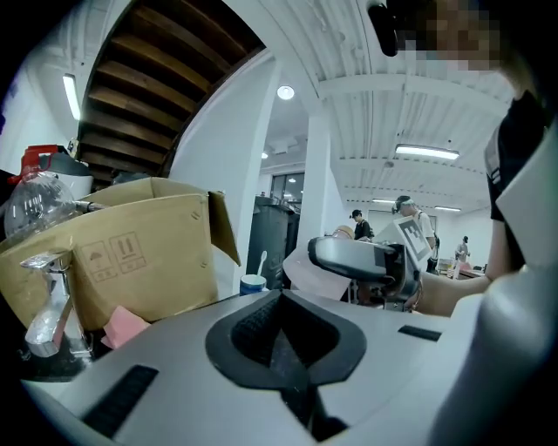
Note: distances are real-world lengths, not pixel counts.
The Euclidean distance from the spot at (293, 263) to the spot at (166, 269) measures 256 mm.
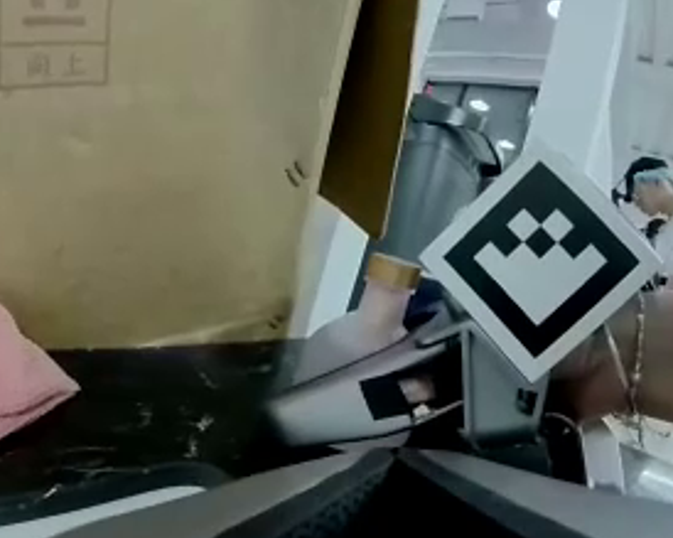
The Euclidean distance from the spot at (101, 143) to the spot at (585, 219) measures 213 mm.
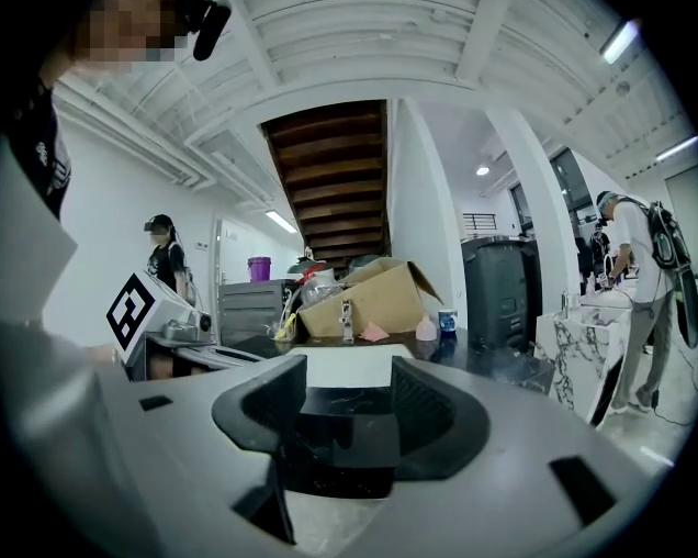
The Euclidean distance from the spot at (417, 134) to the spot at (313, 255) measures 2269 mm.
